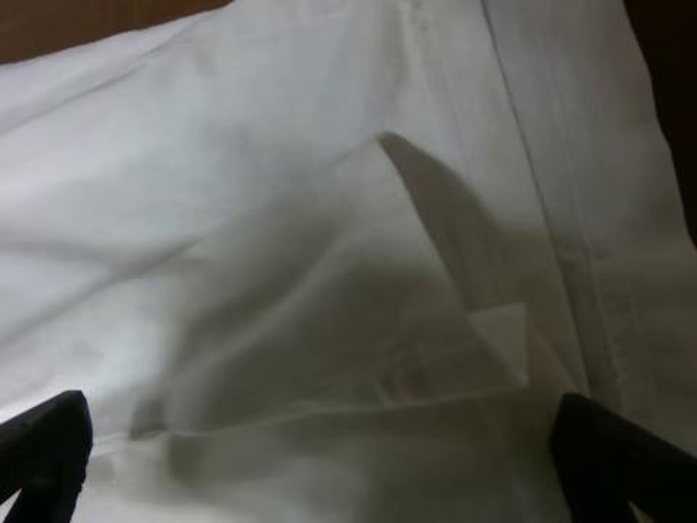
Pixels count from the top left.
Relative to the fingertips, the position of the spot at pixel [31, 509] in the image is lower.
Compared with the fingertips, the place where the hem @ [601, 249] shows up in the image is higher.
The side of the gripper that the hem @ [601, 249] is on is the right.
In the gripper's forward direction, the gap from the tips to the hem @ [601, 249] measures 22 mm.
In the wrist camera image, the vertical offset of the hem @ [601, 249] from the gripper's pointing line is 31 mm up.
